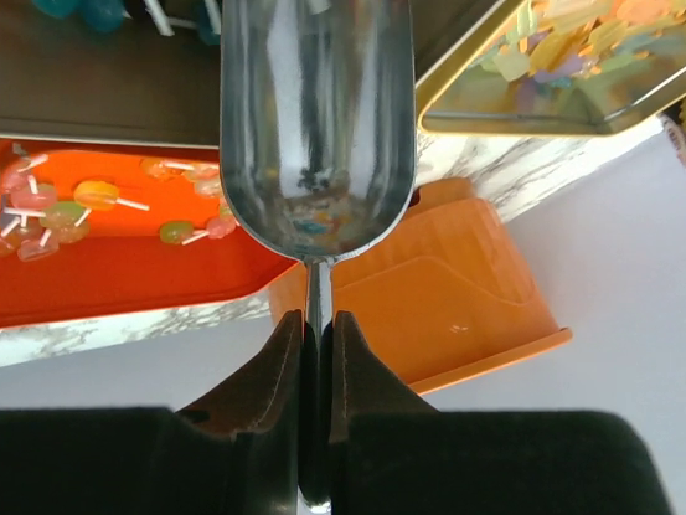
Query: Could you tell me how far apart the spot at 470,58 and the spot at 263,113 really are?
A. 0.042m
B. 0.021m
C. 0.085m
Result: C.
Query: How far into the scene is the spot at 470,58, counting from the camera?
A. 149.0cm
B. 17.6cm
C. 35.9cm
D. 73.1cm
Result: B.
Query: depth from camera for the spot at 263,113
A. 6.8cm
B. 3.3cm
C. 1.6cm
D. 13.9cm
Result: D.
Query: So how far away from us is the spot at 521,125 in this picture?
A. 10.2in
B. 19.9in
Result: A.
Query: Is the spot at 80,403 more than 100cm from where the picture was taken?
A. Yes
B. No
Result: B.
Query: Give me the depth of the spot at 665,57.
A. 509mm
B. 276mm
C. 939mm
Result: B.
